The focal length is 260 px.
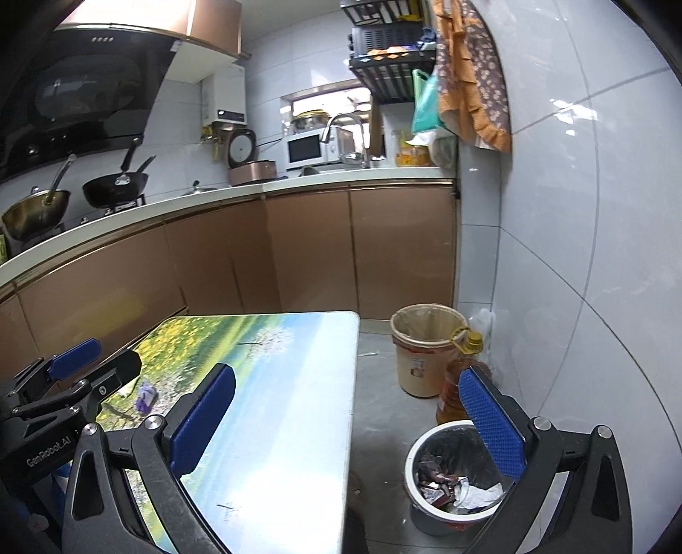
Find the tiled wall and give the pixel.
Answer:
(576, 298)

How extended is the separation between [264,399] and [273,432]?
0.073 metres

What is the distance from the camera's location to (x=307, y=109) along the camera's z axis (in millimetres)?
1600

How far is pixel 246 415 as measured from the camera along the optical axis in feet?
1.130

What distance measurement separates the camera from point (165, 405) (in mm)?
351

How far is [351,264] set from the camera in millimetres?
1226

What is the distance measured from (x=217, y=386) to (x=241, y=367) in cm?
40.8

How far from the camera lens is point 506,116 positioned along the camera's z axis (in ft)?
1.662

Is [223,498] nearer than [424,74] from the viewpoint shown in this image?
Yes

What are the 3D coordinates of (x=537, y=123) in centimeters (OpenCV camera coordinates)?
(39.9, -35.0, 35.8)

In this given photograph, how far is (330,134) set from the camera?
4.407 ft

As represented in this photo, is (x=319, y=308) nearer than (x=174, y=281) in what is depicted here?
No

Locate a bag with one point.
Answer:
(426, 341)

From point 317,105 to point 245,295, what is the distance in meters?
1.459

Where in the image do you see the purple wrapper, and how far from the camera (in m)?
(146, 396), 0.336 m

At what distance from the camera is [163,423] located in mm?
60

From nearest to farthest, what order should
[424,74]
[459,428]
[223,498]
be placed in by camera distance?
1. [223,498]
2. [459,428]
3. [424,74]

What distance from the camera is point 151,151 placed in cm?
100.2

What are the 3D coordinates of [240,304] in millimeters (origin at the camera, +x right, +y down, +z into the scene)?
(-485, 63, 1124)

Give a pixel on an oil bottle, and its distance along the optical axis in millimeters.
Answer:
[450,399], 699 millimeters

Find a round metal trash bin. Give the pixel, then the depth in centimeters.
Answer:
(408, 463), 42.7 centimeters

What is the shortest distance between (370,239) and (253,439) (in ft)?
3.202
